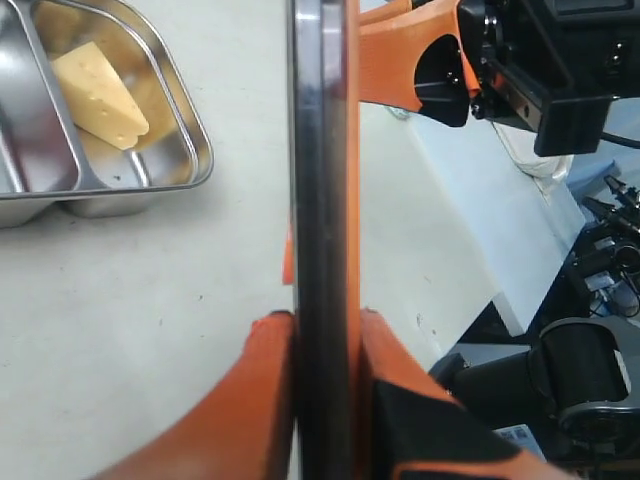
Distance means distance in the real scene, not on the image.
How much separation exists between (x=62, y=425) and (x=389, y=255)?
0.427 meters

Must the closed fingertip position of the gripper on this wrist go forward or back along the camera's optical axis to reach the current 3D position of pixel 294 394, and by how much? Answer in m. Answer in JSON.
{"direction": "back", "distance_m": 0.023}

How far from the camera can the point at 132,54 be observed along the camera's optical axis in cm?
36.6

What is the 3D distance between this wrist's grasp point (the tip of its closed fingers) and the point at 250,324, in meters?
0.273

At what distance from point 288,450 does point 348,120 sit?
0.205 feet

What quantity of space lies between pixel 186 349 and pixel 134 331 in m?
0.038

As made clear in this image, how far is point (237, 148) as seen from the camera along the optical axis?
478mm

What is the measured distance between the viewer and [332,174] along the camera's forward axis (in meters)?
0.085

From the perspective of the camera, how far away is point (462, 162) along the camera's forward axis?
1051 mm

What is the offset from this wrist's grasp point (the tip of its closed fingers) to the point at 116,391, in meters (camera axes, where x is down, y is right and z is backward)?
(0.067, -0.117, -0.163)

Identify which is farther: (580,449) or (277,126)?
(277,126)

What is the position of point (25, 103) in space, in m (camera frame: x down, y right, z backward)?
(-0.068, -0.173, -0.293)

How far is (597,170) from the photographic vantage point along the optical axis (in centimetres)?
327.4

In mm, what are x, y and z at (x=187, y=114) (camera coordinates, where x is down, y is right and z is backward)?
(-75, -95, -355)

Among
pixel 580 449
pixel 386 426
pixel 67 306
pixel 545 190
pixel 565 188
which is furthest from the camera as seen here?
pixel 565 188

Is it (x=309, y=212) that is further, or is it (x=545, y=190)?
(x=545, y=190)

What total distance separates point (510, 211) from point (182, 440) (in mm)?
1193

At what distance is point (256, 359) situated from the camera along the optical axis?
3.58 inches

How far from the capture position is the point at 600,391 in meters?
0.414

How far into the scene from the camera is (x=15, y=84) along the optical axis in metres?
0.296

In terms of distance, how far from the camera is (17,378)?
249 millimetres

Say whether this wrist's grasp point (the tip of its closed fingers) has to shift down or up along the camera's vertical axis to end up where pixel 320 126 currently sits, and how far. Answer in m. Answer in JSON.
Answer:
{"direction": "up", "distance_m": 0.047}

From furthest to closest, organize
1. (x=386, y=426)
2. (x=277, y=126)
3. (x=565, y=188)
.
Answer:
(x=565, y=188), (x=277, y=126), (x=386, y=426)

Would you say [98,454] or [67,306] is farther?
[67,306]

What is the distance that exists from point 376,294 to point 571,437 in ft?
0.726

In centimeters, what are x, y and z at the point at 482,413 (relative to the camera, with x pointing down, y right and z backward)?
(19.1, 16.0, -48.5)

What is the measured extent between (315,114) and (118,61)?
0.332 m
